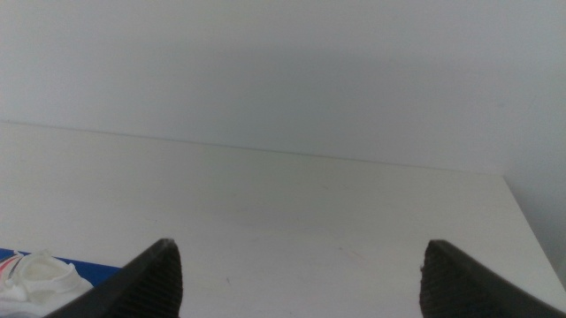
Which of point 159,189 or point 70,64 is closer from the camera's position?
point 159,189

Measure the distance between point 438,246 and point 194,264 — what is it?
0.350 m

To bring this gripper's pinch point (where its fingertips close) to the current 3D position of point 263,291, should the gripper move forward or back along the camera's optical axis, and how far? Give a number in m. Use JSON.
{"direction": "forward", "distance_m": 0.274}

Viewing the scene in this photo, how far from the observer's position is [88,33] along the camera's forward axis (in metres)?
0.611

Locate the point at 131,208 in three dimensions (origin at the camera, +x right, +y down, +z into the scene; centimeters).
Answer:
(-18.5, 6.0, 50.9)

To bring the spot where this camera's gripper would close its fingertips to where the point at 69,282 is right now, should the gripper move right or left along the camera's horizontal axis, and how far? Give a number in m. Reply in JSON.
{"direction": "left", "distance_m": 0.183}

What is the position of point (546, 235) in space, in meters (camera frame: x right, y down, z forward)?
(0.431, 0.119, 0.642)

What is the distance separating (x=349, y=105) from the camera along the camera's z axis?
59.8 centimetres

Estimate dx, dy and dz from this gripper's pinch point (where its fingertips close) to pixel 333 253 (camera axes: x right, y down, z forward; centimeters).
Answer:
(5.6, 7.1, 32.8)

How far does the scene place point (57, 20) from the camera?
61.0 cm

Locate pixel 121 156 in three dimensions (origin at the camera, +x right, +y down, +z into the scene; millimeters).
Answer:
(-242, -7, 625)

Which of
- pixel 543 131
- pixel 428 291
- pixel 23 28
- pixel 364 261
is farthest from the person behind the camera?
pixel 23 28

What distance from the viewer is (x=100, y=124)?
68.4 centimetres

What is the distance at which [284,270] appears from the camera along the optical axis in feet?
1.377

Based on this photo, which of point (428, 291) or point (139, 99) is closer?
point (428, 291)

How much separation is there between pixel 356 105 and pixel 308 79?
0.270 feet

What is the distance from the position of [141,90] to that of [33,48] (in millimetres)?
183

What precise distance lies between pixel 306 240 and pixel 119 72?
40.2cm

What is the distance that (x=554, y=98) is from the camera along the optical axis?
548 mm

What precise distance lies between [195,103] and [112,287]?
572mm

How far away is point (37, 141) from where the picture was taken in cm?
65.2

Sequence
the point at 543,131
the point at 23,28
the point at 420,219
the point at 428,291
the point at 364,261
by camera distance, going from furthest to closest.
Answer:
1. the point at 23,28
2. the point at 543,131
3. the point at 420,219
4. the point at 364,261
5. the point at 428,291

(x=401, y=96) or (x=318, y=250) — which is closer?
(x=318, y=250)

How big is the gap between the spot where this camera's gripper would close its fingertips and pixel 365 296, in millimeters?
301

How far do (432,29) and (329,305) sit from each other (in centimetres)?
38.2

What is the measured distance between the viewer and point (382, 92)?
58.2 centimetres

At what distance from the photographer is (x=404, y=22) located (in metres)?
0.536
